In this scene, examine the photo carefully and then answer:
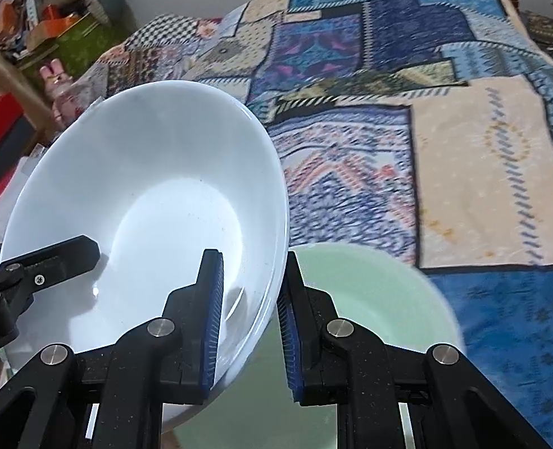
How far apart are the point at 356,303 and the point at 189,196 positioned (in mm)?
143

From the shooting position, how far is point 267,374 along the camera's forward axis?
231 millimetres

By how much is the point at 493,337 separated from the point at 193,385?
22.2 centimetres

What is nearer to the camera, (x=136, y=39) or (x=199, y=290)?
(x=199, y=290)

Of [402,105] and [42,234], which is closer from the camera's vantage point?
[42,234]

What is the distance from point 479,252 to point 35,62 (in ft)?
5.905

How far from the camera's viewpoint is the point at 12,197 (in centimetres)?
69.1

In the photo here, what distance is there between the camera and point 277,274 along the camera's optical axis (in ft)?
0.329

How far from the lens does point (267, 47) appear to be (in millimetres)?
671

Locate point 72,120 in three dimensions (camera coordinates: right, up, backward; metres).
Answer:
(-0.644, 0.317, -0.929)

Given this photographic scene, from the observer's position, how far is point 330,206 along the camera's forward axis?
30.2 centimetres

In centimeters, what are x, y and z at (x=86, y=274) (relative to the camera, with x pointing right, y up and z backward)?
(-9.8, -2.9, -16.1)

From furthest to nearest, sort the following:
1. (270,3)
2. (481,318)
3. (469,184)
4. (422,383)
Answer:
(270,3), (469,184), (481,318), (422,383)

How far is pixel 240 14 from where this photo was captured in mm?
768

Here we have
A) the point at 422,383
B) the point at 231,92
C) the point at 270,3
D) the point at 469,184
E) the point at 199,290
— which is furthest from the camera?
the point at 270,3

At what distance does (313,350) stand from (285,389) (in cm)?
16.9

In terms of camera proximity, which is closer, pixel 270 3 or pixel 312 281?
pixel 312 281

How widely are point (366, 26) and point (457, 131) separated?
1.336ft

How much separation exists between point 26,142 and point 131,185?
1.077 m

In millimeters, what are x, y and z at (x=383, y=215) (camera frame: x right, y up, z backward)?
(89, 6, -280)

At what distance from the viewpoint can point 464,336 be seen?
0.211 meters

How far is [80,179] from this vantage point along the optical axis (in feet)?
0.526

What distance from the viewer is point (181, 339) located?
3.15 inches
